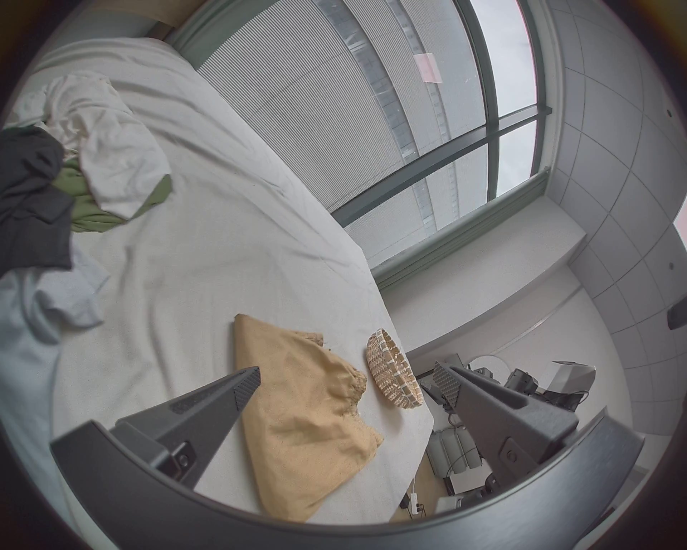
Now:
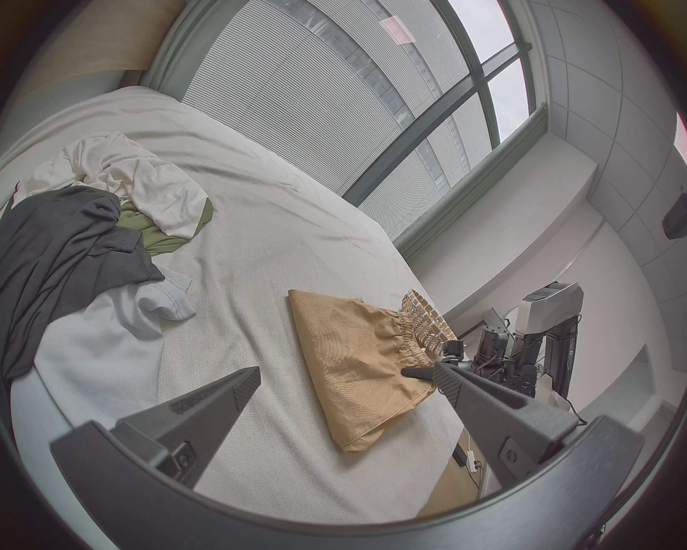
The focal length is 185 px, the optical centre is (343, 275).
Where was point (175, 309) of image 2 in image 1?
[75, 312]
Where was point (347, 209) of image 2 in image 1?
[332, 226]
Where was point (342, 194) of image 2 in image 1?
[332, 212]
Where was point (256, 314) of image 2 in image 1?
[179, 339]
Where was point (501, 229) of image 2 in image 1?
[478, 279]
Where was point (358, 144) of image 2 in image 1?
[359, 166]
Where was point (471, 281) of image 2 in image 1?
[439, 324]
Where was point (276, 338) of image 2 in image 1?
[199, 376]
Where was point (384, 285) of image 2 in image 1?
[351, 319]
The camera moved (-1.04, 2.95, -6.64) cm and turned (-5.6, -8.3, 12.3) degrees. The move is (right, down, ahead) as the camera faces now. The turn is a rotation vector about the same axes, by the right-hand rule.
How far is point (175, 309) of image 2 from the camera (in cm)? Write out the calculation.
Same point in image 1: (75, 312)
Lens distortion: too large to triangulate
Depth by eye ≈ 15.6 cm
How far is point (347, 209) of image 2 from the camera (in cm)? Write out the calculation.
Same point in image 1: (332, 226)
Lens distortion: small
Corrected for the turn = (332, 226) rotated by (5.6, 8.3, -12.3) degrees = (346, 207)
Parallax in y = 207 − 209 = -2 px, too small to triangulate
Depth by eye ≈ 113.4 cm
